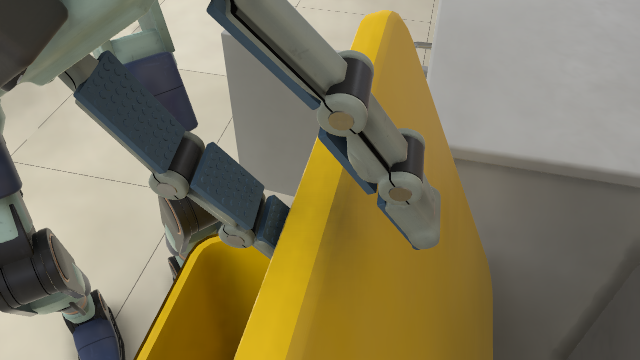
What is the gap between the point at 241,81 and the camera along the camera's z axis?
115.9cm

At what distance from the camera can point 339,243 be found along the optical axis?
21.9 centimetres

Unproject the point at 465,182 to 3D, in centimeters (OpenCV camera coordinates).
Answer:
(16.9, 0.3, 59.6)

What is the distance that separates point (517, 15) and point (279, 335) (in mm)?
725

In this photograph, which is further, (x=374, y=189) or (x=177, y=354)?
(x=177, y=354)

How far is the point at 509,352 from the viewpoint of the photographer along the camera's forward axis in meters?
0.823

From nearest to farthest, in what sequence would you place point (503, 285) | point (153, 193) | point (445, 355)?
point (445, 355), point (503, 285), point (153, 193)

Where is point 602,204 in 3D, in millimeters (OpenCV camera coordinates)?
(314, 27, 572)

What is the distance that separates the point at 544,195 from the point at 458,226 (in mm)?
202

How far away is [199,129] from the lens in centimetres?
169.7

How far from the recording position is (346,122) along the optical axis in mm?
160

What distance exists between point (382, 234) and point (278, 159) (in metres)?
1.039

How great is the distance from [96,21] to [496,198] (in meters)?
0.547

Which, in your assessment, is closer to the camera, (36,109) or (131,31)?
(36,109)

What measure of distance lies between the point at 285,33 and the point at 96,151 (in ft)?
5.331

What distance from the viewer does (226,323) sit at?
732 millimetres

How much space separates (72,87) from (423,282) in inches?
8.99

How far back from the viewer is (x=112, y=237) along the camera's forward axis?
1374 millimetres

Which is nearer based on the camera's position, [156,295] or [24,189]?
[156,295]

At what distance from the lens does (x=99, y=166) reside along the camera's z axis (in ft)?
5.146

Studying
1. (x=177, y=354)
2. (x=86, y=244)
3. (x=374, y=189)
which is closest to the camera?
(x=374, y=189)

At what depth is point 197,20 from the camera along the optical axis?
2.219m

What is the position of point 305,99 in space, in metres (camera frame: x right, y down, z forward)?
(-0.004, -0.025, 0.158)
